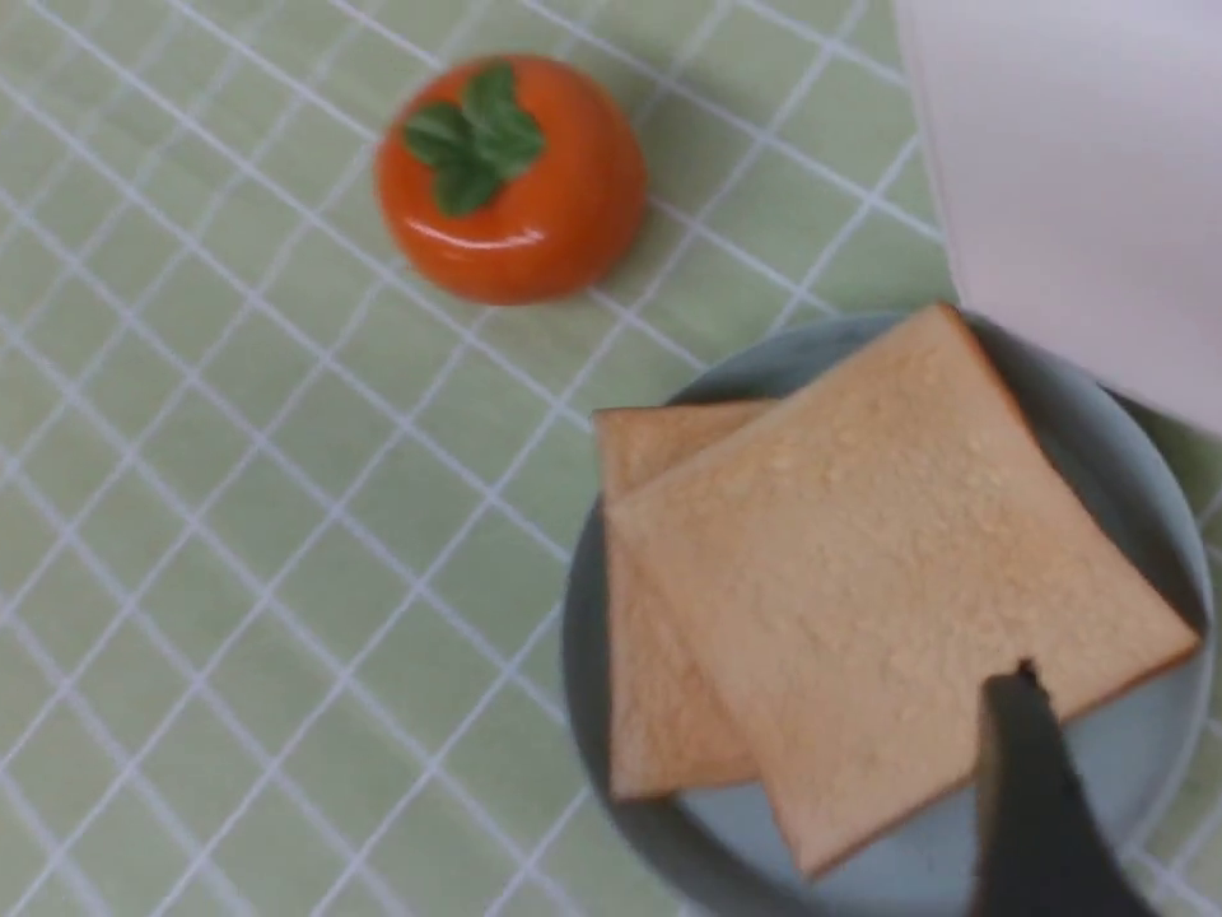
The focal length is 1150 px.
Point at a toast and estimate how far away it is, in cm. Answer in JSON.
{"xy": [878, 558], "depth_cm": 31.4}
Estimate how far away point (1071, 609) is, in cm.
30.2
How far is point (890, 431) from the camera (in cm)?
32.2
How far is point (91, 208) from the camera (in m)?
0.52
